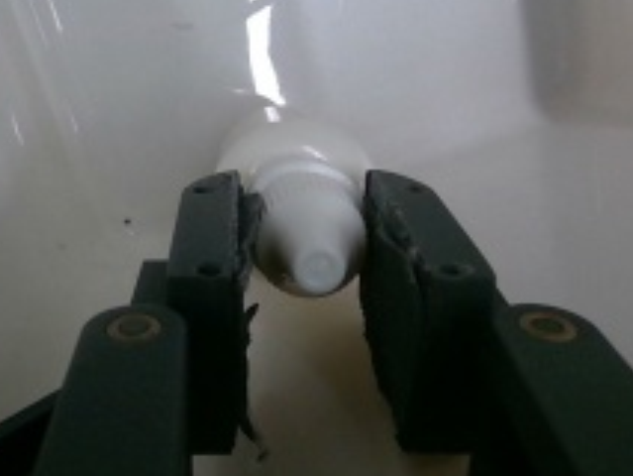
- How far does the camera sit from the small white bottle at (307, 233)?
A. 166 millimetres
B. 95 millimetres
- B.
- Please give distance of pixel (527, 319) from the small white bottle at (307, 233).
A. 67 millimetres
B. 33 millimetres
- B.
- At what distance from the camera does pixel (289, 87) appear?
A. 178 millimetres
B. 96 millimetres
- A.
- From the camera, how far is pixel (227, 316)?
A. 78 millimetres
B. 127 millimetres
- A.
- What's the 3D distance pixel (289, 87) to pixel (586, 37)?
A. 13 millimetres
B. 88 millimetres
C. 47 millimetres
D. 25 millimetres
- B.
